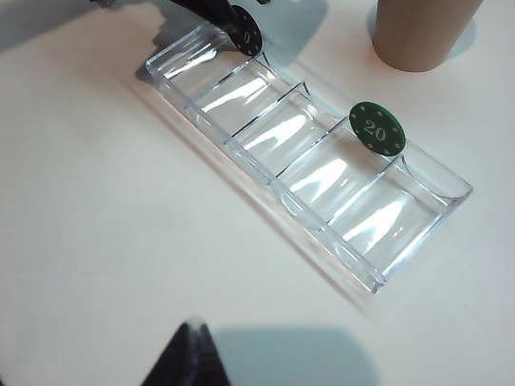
remaining stroke from the fingertips to the green chip @ (377, 127) (m)	0.169
